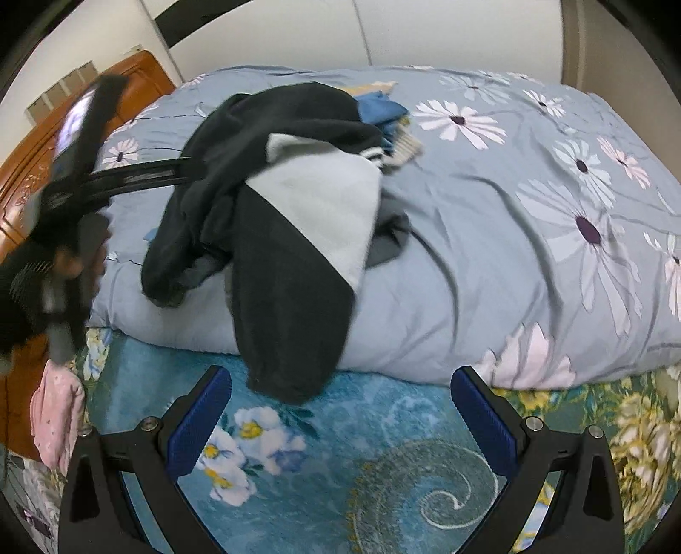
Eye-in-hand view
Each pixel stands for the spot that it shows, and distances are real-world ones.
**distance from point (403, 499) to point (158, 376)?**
38.3 centimetres.

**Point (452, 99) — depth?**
46.5 centimetres.

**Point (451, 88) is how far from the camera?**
50.1 centimetres.

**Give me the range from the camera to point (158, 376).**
33.0 centimetres.

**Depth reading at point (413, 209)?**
29.2 centimetres.

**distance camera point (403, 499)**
19.1 centimetres.

